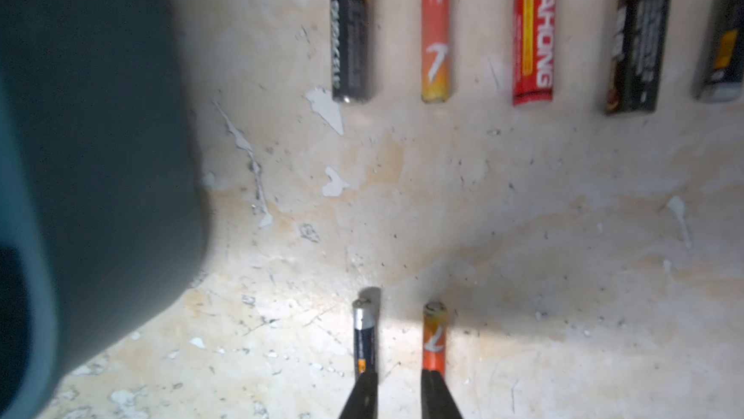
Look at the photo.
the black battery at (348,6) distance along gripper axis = 2.2 inches
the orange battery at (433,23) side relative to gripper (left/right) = right
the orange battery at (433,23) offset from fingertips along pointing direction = 2.2 inches
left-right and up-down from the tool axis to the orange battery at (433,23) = right: 0.4 inches, up: 4.0 inches
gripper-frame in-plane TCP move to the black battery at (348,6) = left: 0.7 inches, up: 4.2 inches
